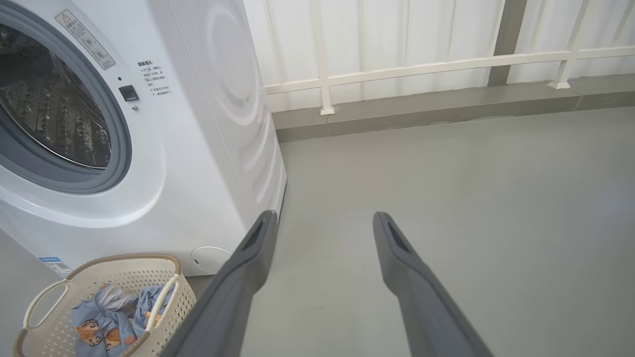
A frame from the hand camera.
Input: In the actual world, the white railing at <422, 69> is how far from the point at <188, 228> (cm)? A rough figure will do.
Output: about 106 centimetres
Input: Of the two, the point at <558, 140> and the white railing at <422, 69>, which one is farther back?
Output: the white railing at <422, 69>
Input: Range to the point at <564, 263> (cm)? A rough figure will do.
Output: about 48 centimetres
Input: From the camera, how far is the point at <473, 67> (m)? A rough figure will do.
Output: about 1.01 metres
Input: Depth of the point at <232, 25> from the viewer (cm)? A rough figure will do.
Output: about 50 centimetres
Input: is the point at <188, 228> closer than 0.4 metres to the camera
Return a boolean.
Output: false
